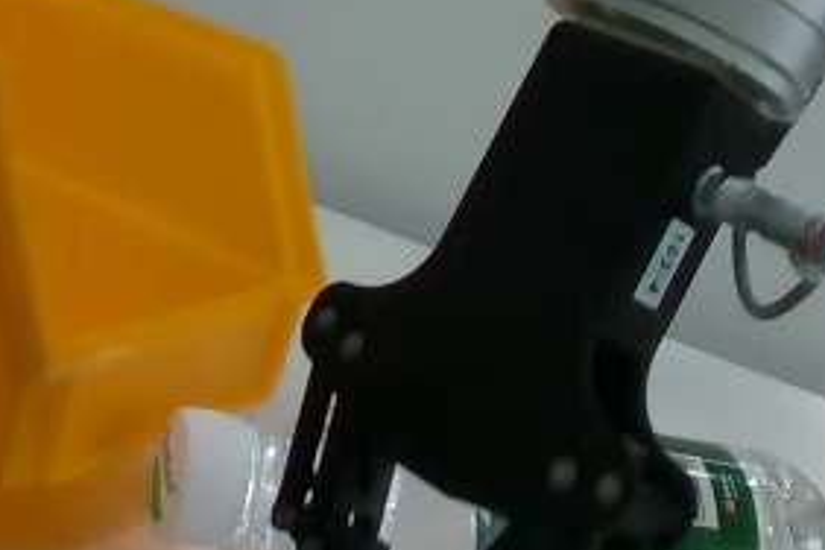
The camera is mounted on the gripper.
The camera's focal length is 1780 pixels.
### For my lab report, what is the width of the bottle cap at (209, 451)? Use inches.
Probably around 1.0 in.

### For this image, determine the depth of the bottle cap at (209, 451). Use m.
0.427 m, roughly.

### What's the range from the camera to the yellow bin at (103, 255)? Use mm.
Somewhere near 535 mm.

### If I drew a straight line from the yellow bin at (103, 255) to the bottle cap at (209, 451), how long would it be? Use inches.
My estimate is 4.7 in.

